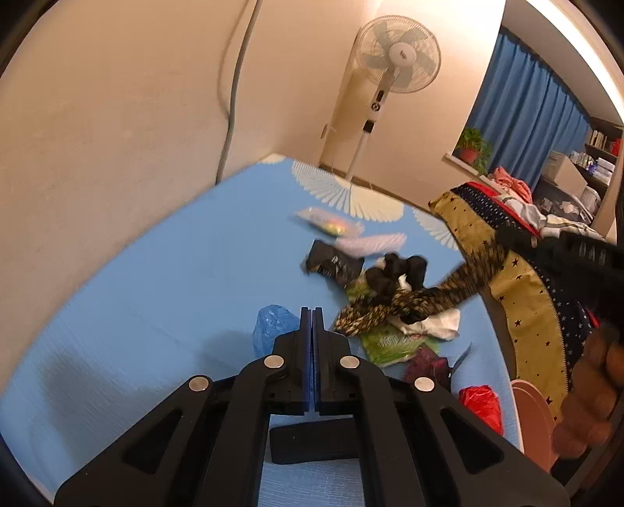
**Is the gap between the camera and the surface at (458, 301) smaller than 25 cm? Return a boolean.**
True

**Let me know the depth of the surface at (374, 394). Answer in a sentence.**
In this image, the depth of the surface at (374, 394) is roughly 6.1 cm.

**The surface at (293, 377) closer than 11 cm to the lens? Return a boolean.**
True

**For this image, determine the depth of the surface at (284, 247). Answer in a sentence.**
In camera coordinates, the surface at (284, 247) has a depth of 27.8 cm.

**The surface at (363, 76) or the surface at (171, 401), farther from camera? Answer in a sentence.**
In this photo, of the surface at (363, 76) and the surface at (171, 401), the more distant one is the surface at (363, 76).

